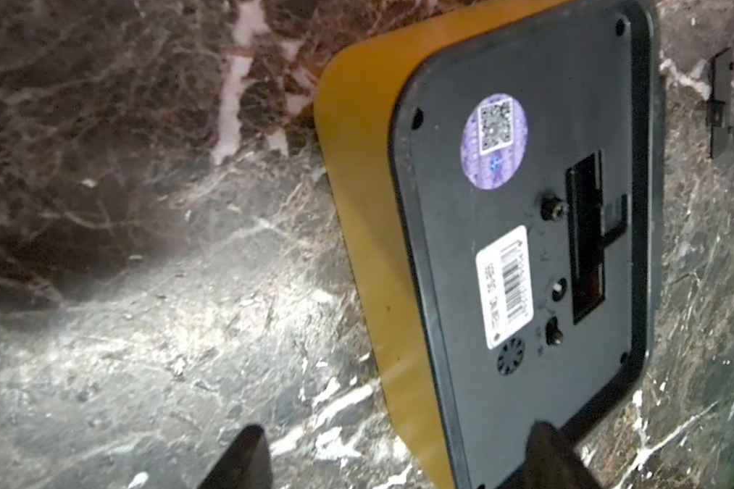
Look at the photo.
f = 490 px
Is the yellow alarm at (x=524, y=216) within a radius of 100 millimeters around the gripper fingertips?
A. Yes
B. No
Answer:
A.
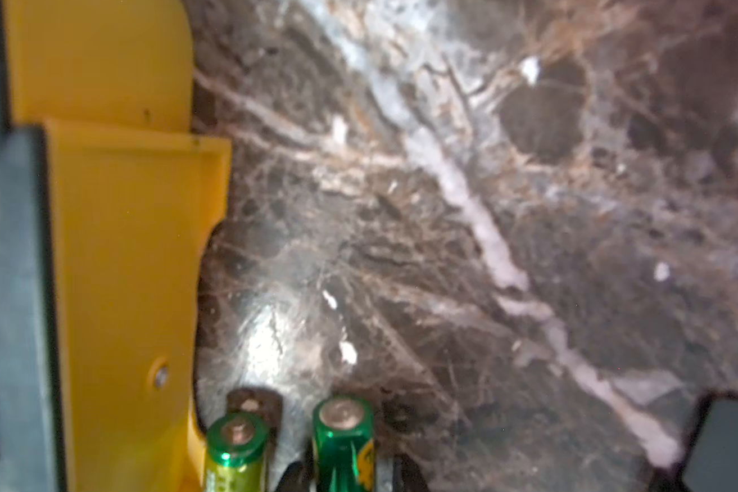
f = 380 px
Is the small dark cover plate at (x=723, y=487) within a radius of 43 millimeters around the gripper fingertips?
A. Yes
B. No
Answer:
B.
